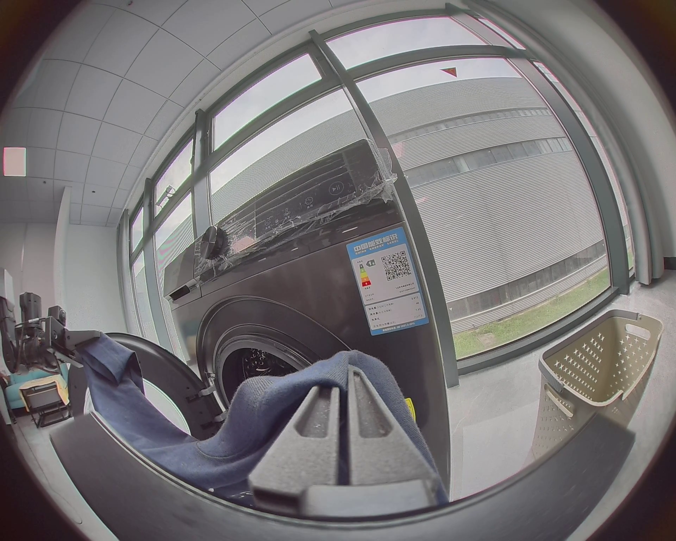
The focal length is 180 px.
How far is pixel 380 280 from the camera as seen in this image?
200 mm

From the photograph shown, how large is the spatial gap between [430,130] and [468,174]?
1.116 feet

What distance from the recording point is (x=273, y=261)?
24.3cm

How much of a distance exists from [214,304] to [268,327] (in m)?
0.134

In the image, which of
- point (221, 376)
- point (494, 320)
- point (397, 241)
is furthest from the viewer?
point (494, 320)

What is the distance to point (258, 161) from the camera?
3.922 ft

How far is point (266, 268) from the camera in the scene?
0.248m

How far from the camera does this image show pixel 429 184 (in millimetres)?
845

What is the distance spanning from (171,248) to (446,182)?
256.8 centimetres

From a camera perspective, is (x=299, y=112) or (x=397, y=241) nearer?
(x=397, y=241)

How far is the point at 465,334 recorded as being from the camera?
2.762ft

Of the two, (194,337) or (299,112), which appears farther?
(299,112)

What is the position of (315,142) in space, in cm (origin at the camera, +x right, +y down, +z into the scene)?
(-16.1, -85.0, 107.1)

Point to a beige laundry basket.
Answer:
[605, 365]

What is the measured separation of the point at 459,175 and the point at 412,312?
98.5 cm

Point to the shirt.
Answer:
[268,409]

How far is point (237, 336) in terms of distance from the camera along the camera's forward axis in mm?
291

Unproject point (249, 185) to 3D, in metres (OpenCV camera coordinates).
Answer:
(-0.679, -0.638, 1.225)

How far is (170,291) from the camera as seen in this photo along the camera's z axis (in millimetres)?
352
